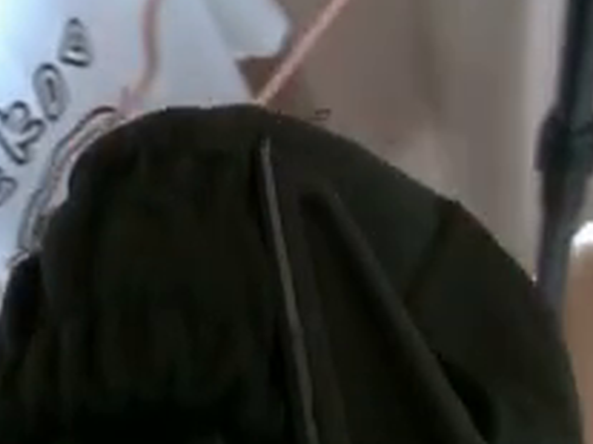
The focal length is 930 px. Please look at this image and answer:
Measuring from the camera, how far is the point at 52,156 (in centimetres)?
61.2

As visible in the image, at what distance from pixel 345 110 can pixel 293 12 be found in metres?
0.18

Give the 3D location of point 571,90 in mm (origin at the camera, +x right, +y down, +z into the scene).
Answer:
(132, -64, 480)

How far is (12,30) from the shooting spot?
56.0cm

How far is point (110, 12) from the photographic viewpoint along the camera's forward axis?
652 millimetres

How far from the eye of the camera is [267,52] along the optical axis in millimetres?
800

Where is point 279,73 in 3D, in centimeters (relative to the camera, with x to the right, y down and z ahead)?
(-1.7, -13.7, 87.1)

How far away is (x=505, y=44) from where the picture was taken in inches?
33.14

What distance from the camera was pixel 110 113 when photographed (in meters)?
0.67

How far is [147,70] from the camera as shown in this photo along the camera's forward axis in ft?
2.31

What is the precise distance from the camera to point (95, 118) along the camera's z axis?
650 mm

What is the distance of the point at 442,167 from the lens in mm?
1135

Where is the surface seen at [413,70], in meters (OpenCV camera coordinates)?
(0.113, -0.150, 0.951)

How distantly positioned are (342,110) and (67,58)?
40.9cm
